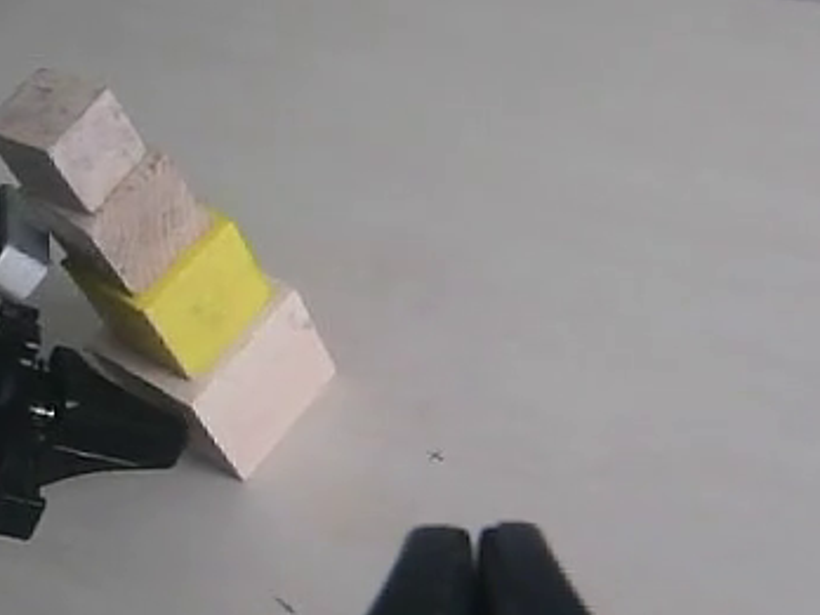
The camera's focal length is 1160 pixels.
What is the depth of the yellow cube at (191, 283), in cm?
55.8
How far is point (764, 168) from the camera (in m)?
0.683
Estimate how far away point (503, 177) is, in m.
0.717
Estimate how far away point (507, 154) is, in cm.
72.8
